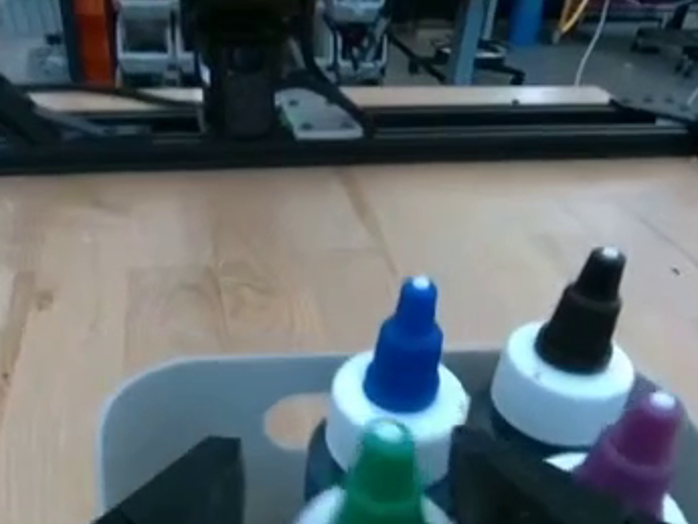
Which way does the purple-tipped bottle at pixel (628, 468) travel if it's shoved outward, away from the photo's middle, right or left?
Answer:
Right.
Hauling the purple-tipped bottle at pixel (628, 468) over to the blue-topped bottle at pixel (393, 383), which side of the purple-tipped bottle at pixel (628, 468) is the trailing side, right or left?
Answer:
Right.
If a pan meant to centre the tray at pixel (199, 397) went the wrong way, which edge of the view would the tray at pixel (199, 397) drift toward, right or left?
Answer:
Left.
